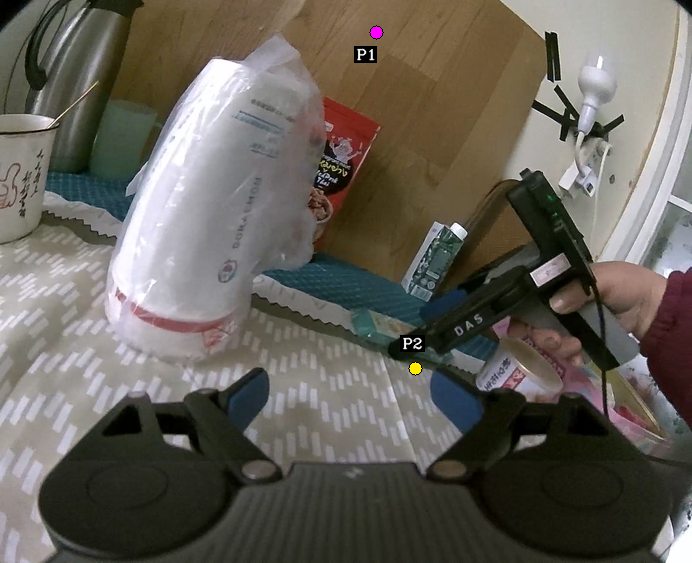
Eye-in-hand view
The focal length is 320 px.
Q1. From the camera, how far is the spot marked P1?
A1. 13.5 inches

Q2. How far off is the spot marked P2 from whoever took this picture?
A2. 10.6 inches

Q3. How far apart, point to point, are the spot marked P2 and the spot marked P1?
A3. 17.5 inches

